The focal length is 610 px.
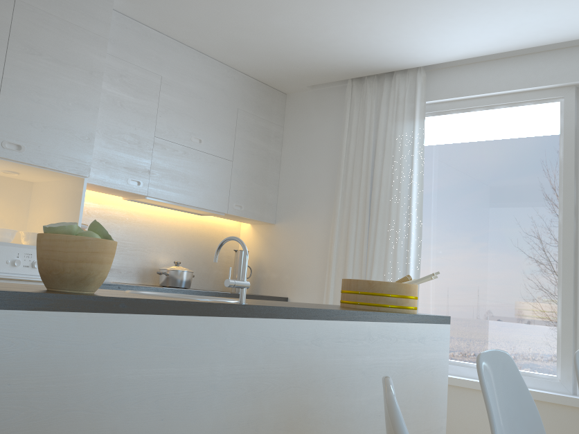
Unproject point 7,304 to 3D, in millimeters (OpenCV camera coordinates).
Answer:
(-597, 185, 1284)

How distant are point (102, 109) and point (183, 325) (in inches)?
99.0

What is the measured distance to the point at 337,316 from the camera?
230 cm

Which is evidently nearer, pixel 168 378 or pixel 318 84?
pixel 168 378

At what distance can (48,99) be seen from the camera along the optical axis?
3.31 meters

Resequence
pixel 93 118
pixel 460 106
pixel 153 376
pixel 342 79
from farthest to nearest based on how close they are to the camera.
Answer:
pixel 342 79 > pixel 460 106 > pixel 93 118 > pixel 153 376

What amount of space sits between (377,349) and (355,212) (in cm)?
221

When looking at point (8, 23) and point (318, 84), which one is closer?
point (8, 23)

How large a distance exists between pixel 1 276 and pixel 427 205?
2.88m

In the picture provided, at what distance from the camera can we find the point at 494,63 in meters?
4.25

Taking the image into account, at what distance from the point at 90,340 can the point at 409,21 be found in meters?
3.01

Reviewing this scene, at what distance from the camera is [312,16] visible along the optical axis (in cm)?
379

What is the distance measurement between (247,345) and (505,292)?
8.79 feet

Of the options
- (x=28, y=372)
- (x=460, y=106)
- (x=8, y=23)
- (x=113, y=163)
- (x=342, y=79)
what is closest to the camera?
(x=28, y=372)

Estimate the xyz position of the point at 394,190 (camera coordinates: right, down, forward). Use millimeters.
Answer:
(760, -197, 4475)

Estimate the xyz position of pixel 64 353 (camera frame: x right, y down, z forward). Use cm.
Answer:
(-51, 31, 139)

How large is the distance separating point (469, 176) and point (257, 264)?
192 cm

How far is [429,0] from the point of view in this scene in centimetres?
348

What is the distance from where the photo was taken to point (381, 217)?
4502mm

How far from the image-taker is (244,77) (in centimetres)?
491

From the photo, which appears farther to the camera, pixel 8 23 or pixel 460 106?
pixel 460 106

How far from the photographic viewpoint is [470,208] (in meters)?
4.30

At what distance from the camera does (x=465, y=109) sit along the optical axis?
4416 millimetres
